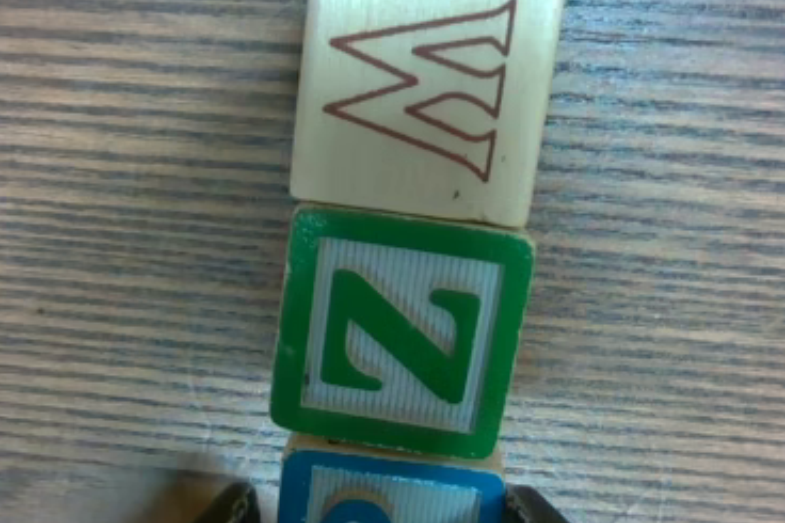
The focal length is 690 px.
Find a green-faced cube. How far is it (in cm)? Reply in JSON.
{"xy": [408, 287], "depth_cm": 8.6}
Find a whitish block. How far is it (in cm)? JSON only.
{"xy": [431, 20], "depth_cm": 7.9}
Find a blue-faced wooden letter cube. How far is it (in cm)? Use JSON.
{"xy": [389, 519], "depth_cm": 9.3}
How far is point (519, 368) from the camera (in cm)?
11.9
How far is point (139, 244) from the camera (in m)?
0.118
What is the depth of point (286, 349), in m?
0.088
